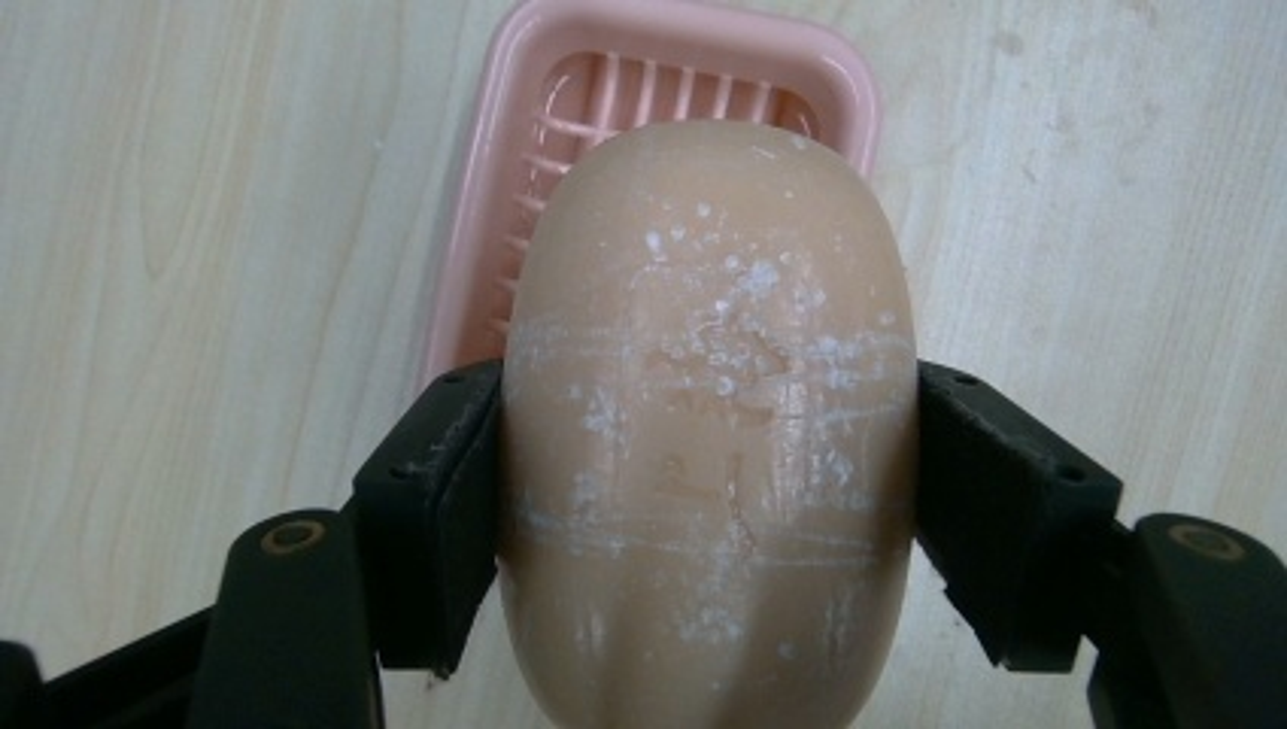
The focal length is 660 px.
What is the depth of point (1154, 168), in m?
0.16
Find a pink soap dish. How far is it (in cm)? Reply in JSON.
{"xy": [605, 68], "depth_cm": 15.1}
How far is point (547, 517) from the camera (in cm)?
7.8
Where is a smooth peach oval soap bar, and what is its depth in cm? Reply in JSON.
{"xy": [711, 356], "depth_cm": 7.5}
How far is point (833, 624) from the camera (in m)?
0.08
